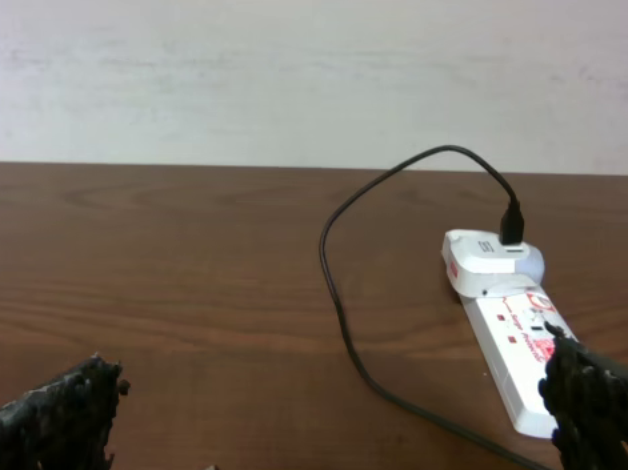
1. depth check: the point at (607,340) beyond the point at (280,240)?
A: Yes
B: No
B
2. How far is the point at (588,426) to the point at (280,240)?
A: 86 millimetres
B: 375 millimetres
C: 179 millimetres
B
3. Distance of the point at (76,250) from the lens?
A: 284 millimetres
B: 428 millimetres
B
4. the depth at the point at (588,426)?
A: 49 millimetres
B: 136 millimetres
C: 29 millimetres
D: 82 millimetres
D
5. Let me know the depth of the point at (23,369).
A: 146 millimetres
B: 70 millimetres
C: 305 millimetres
C
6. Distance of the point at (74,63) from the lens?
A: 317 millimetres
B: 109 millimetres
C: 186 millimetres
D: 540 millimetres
D
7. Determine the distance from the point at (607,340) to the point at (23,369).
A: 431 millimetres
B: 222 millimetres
A
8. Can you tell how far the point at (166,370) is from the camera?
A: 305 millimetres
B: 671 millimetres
A
